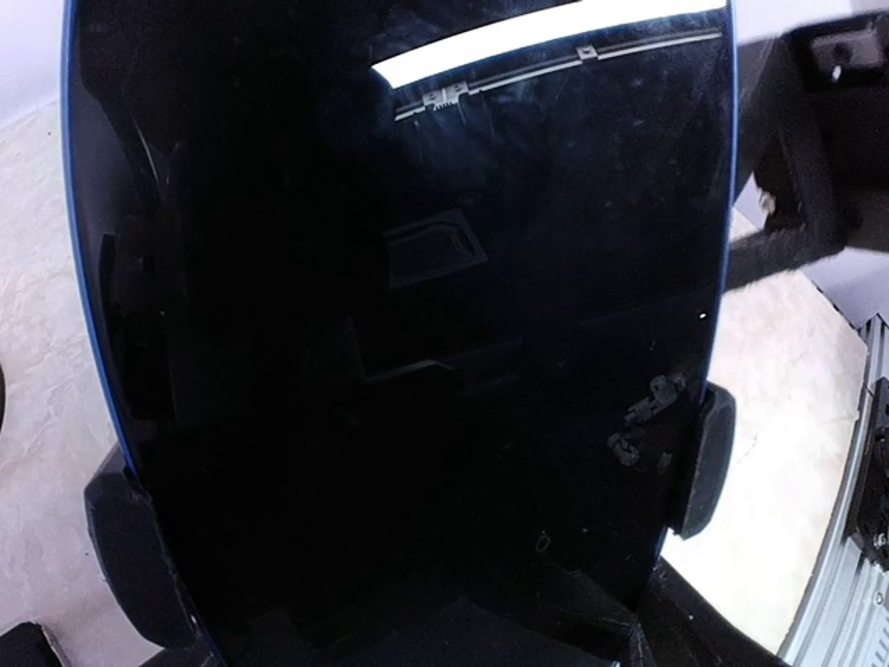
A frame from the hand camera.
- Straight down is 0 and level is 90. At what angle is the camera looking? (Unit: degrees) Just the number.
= 34
